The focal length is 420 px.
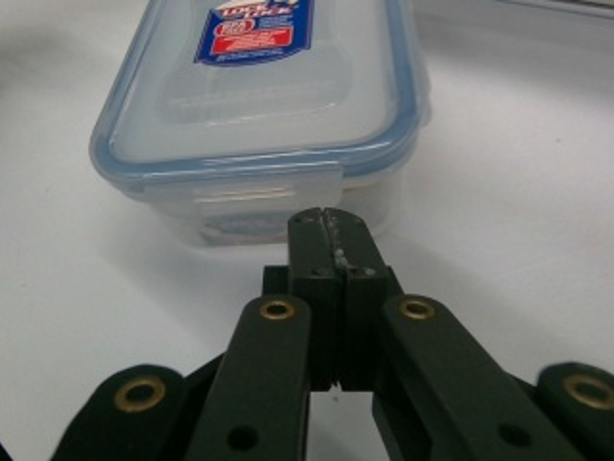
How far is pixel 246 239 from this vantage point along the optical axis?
0.15 m

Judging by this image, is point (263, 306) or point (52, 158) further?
point (52, 158)

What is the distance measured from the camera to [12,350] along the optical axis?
0.466 feet

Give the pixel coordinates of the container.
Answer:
[267, 95]

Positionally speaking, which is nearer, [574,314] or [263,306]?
[263,306]

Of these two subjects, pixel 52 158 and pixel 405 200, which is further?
pixel 52 158

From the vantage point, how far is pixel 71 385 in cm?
13.1

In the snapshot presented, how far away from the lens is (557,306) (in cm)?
12.0

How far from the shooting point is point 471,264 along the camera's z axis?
131mm

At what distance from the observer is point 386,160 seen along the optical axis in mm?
110

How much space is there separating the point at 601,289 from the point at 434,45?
127 millimetres

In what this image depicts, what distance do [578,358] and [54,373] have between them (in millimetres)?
157

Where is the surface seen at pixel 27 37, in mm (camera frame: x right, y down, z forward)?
(-183, -126, 267)

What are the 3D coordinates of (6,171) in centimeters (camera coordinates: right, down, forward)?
(-14.5, -2.8, 19.7)

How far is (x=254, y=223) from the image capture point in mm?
131

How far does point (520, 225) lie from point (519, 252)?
1.0 centimetres

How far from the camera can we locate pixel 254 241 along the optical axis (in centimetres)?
14.8
